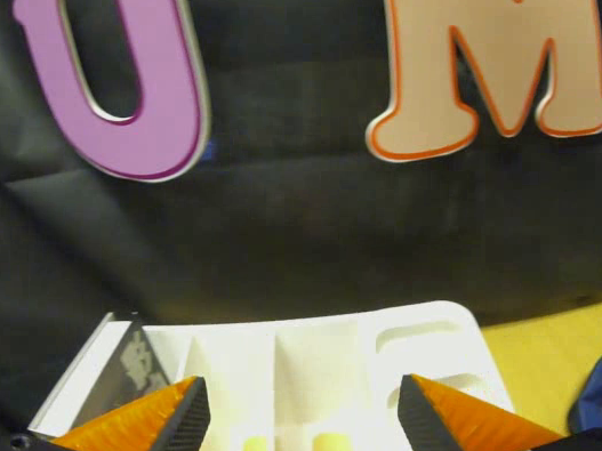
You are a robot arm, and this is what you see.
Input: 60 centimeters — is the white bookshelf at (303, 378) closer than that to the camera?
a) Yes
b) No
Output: a)
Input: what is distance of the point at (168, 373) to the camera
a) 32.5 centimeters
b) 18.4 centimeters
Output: a)
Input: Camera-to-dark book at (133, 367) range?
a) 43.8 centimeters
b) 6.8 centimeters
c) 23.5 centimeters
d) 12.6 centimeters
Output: c)
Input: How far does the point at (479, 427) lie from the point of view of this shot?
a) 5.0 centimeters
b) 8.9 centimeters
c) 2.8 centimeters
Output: b)
